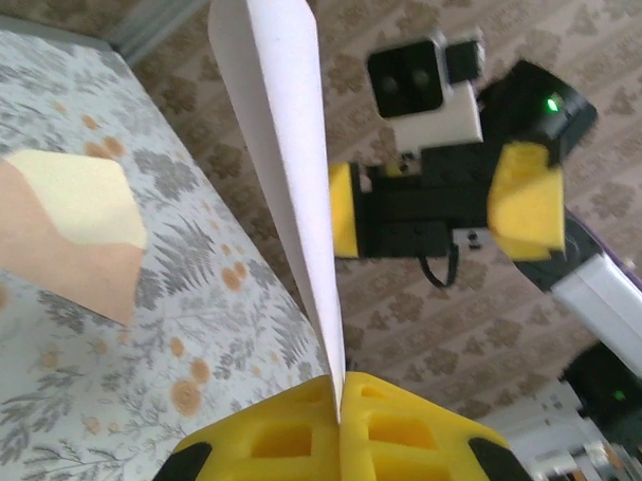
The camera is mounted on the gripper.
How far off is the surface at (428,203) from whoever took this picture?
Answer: about 25.0 centimeters
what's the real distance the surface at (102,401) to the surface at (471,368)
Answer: about 69.1 centimeters
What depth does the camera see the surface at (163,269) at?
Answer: about 50.4 centimeters
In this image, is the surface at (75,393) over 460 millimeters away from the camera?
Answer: nope
